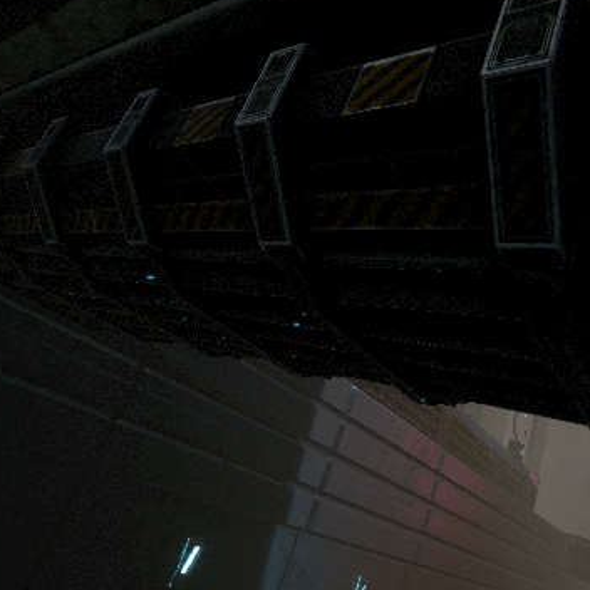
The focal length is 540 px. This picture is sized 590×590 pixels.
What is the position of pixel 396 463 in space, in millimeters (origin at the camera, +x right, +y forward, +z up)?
(2989, 15691, -4862)

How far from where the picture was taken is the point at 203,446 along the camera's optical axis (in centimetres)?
1051

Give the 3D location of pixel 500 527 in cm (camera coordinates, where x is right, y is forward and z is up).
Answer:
(854, 2221, -955)

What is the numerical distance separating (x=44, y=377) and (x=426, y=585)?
15.3 m

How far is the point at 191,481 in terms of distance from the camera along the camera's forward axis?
1026cm

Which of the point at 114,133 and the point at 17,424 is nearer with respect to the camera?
the point at 114,133

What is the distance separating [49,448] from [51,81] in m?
5.53

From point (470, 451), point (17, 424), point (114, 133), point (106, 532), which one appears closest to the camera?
point (114, 133)

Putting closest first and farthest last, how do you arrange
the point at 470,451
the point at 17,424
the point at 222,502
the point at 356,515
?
the point at 17,424
the point at 222,502
the point at 356,515
the point at 470,451

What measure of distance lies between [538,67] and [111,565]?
10.1 metres

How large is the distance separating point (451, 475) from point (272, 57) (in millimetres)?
18164

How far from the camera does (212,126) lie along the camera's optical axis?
3184 millimetres

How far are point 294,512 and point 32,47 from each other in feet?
34.6

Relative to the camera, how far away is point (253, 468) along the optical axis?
1173 centimetres

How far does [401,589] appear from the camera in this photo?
16.8 metres

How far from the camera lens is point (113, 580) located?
947 cm

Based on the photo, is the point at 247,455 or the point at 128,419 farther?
the point at 247,455

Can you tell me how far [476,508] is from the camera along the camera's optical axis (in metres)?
20.3

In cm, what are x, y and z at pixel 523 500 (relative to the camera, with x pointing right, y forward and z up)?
(1119, 2601, -994)

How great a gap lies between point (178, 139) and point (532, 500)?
28859mm

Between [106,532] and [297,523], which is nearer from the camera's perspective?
[106,532]

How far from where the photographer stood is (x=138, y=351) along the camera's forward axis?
30.3ft

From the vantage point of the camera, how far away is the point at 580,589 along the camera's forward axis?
33014mm
